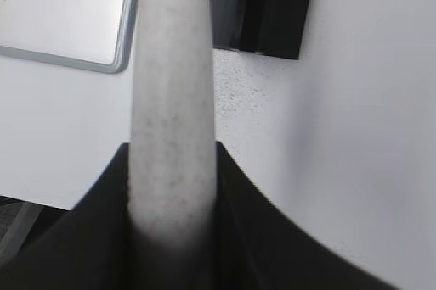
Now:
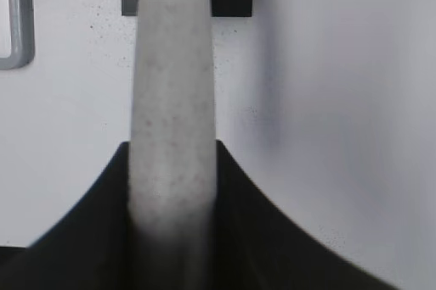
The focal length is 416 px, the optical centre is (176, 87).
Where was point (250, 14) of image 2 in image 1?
[297, 58]
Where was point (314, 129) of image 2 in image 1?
[337, 155]
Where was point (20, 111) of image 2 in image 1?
[109, 106]
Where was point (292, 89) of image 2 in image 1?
[323, 120]
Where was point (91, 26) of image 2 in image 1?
hidden
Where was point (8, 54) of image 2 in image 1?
[111, 62]
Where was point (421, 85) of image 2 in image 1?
[429, 132]
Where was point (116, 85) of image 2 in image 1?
hidden
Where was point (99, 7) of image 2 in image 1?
hidden
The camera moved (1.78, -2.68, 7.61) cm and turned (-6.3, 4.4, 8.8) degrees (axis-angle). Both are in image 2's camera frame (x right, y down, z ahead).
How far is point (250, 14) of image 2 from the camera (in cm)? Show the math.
Same point in image 1: (297, 58)
Lens distortion: small
With the camera's turn undone = (297, 58) rotated by (6.3, -4.4, -8.8) degrees = (255, -3)
Parallax in y = -3 − 14 = -17 px
Pixels from centre = -3 − 87 = -90 px
Depth = (focal length × move down − pixels from centre × move ahead) ÷ parallax = (416 × (-2.68) − (-90) × 7.61) ÷ (-17) = (-1114.88 − (-684.9)) ÷ (-17) = -429.98 ÷ (-17) = 25.3 cm
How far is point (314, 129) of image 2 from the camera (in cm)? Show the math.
Same point in image 1: (337, 155)
Lens distortion: small
With the camera's turn undone = (337, 155) rotated by (6.3, -4.4, -8.8) degrees = (305, 86)
Parallax in y = 86 − 129 = -43 px
Pixels from centre = 86 − 87 = -1 px
Depth = (focal length × move down − pixels from centre × move ahead) ÷ parallax = (416 × (-2.68) − (-1) × 7.61) ÷ (-43) = (-1114.88 − (-7.61)) ÷ (-43) = -1107.27 ÷ (-43) = 25.8 cm
